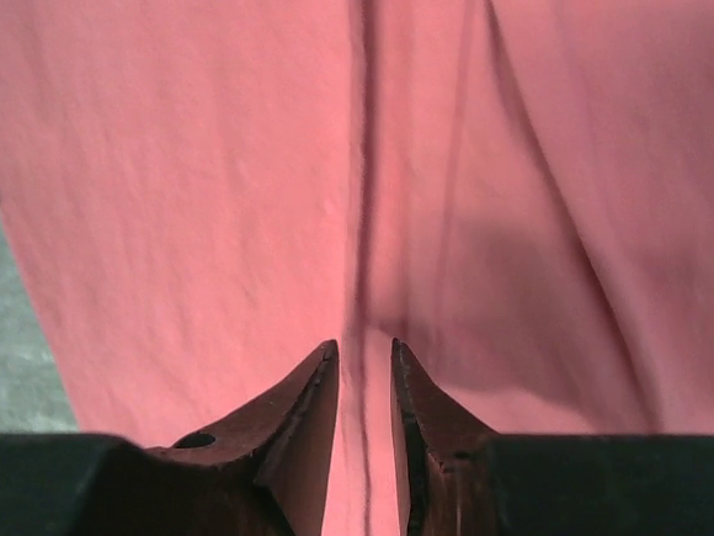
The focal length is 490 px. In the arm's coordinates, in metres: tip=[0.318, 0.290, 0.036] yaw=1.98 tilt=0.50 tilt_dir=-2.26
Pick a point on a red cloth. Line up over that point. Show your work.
Red cloth: pixel (516, 187)
Spot straight below the gripper: (377, 326)
Offset right in the image ≈ 0.040 m
Offset up in the image ≈ 0.049 m
Image right, in the arm's axes = (cos(yaw), sin(yaw)) = (cos(1.98), sin(1.98)) = (-0.398, 0.917)
Image up, in the arm's axes = (-sin(yaw), cos(yaw)) = (-0.917, -0.398)
Move = offset right × image right + offset up × image up = 0.040 × (-0.398, 0.917) + 0.049 × (-0.917, -0.398) = (-0.061, 0.017) m
Goal = tip + move = (0.318, 0.290) + (-0.061, 0.017) = (0.257, 0.307) m
Distance to move = √((-0.061)² + 0.017²) = 0.063 m
Lined up before the move (within 0.02 m)? 0.063 ≥ 0.02, so no
